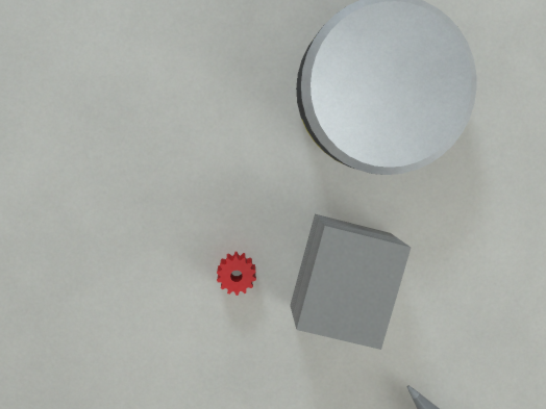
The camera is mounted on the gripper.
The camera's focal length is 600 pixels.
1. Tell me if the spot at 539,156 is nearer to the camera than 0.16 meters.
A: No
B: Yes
A
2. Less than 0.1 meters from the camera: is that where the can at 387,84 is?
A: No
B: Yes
A
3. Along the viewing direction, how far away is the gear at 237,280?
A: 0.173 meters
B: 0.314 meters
B
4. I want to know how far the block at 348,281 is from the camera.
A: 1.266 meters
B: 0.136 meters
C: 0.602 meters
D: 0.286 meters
D
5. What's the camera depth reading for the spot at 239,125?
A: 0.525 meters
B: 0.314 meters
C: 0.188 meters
B
